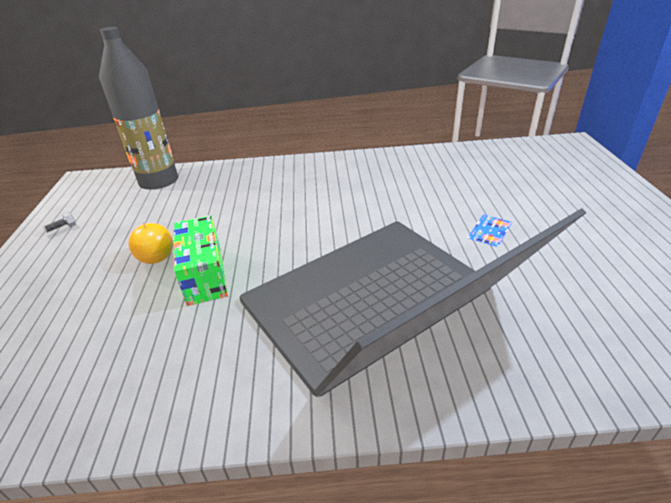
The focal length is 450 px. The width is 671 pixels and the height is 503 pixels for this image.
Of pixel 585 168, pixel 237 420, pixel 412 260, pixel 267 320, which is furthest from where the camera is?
pixel 585 168

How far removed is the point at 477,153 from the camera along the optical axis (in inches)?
40.47

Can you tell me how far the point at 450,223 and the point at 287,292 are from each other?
0.34 meters

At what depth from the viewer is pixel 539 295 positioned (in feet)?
2.16

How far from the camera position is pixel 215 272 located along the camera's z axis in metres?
0.66

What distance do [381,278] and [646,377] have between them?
356 millimetres

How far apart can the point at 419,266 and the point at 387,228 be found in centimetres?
11.6

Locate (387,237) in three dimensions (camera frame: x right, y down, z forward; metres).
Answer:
(0.090, -0.024, 0.770)

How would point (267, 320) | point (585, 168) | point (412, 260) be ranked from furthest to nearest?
1. point (585, 168)
2. point (412, 260)
3. point (267, 320)

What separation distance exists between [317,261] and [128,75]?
50.7cm

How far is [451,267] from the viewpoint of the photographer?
699 millimetres

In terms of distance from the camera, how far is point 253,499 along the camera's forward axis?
1.11m

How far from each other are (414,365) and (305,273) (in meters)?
0.23

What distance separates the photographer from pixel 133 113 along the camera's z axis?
2.852 ft

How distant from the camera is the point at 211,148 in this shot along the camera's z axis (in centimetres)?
277.2

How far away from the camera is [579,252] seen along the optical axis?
0.73 meters

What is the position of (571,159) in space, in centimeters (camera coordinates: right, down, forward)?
(51.8, -20.2, 98.3)

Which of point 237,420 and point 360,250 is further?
point 360,250

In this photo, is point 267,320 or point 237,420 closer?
point 237,420

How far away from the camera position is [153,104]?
89.1cm

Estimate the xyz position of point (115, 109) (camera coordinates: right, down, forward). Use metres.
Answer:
(-0.426, -0.275, 0.867)

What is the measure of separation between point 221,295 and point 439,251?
354 mm
